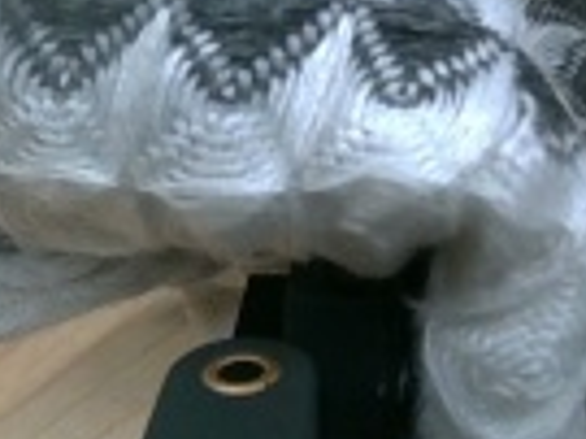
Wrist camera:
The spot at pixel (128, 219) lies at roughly 6 centimeters from the camera.
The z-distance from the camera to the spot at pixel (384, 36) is 6 centimeters.
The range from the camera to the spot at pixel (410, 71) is 6 centimeters.
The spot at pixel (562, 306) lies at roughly 7 centimeters from the camera.
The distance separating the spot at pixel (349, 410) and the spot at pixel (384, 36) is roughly 3 centimeters.
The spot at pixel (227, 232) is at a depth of 6 centimeters.
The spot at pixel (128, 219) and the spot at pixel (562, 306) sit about 3 centimeters from each other.
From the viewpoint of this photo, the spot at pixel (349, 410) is 8 centimeters away.
